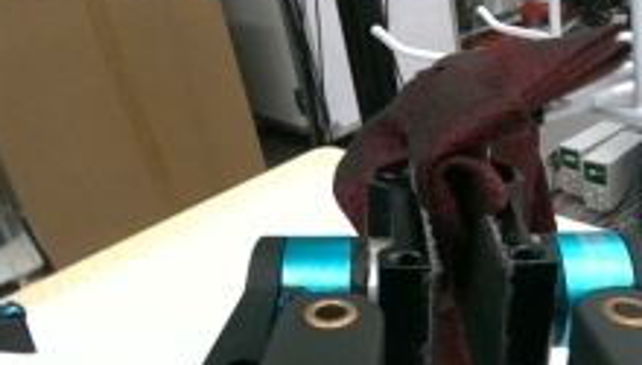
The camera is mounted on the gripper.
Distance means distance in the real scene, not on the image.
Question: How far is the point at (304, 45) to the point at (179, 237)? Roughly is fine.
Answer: 87 cm

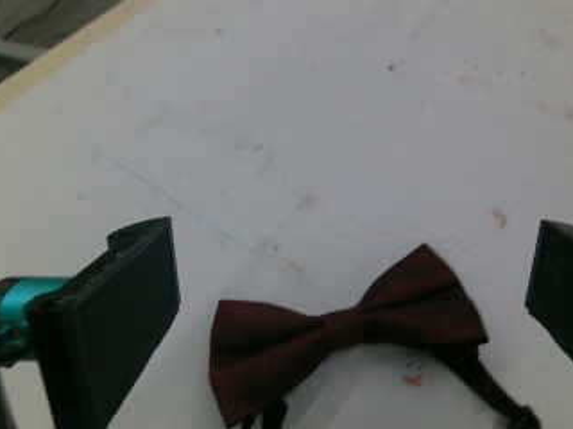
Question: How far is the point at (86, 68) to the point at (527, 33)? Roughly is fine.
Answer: 35 cm

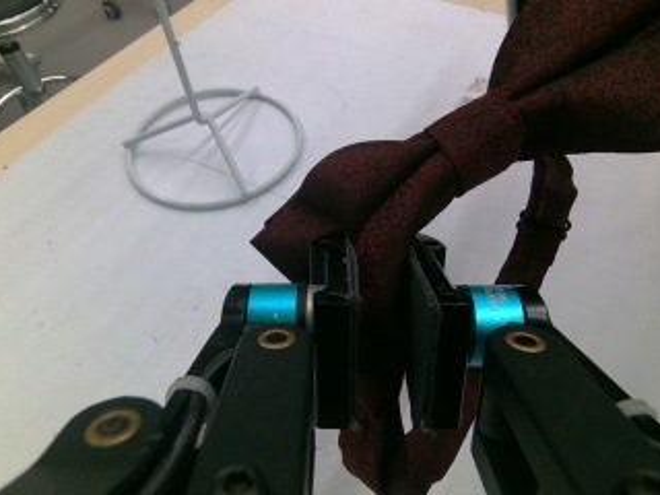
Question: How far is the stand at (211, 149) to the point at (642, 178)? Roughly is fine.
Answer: 32 cm

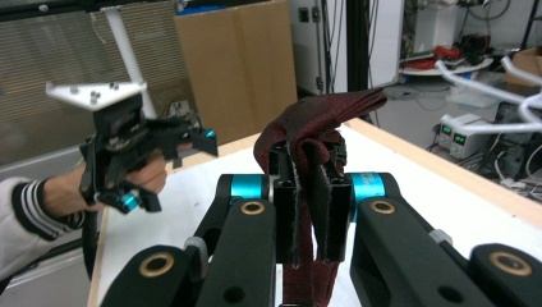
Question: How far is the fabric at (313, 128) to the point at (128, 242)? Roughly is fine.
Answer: 42 cm

